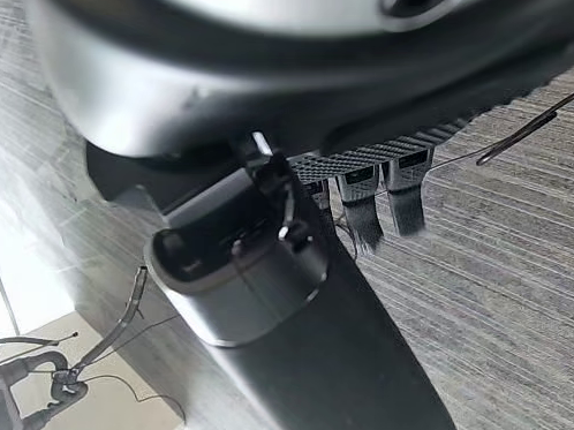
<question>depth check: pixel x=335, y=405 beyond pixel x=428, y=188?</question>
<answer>nope</answer>
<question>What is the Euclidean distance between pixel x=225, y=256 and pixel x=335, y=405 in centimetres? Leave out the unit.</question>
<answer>4.4</answer>
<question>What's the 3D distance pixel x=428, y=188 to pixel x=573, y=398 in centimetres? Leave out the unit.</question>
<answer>44.0</answer>
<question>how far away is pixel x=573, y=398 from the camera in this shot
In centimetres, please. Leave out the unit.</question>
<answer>57.0</answer>
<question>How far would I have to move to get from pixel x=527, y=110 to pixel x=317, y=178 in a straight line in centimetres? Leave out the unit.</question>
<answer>56.7</answer>
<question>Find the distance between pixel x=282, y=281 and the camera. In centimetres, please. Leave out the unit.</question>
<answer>7.2</answer>
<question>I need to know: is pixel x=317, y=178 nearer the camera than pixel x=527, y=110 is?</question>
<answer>yep</answer>
